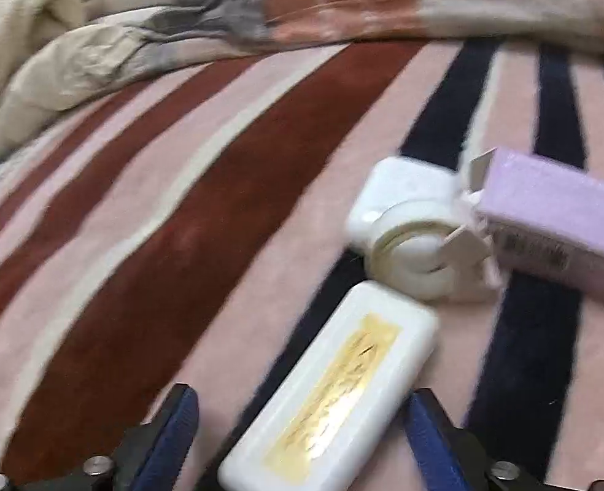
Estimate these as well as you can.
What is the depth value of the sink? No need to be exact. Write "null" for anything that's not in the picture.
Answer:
null
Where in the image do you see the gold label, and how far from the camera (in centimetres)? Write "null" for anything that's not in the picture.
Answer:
(331, 418), 10 cm
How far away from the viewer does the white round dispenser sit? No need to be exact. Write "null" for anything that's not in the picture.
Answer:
approx. 12 cm
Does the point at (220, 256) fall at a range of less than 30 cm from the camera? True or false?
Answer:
true
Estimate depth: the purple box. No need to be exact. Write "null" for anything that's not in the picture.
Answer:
approx. 11 cm
